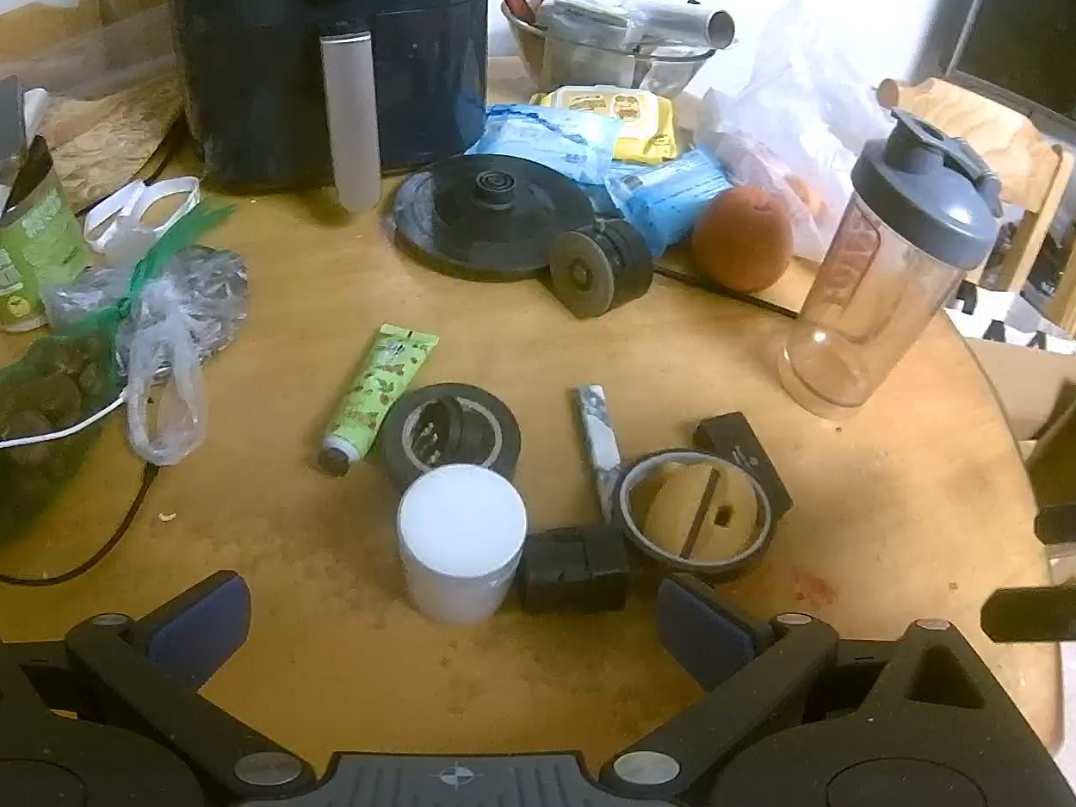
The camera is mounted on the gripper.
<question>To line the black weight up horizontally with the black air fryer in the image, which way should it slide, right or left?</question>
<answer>Left.</answer>
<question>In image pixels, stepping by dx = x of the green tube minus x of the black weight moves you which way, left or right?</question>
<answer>Left.</answer>
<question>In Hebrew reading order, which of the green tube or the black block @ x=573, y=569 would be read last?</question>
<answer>The green tube.</answer>
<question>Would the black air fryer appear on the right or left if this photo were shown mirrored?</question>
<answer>Right.</answer>
